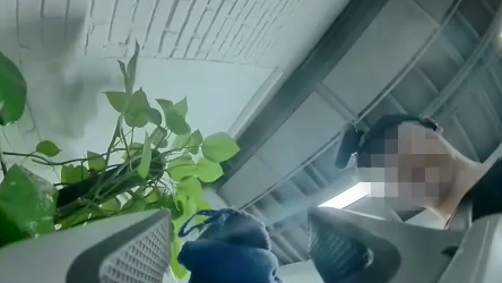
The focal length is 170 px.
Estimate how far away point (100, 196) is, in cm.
36.1
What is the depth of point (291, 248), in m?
2.824
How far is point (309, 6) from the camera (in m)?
1.070
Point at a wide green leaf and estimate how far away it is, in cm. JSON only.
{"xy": [218, 146], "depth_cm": 61.9}
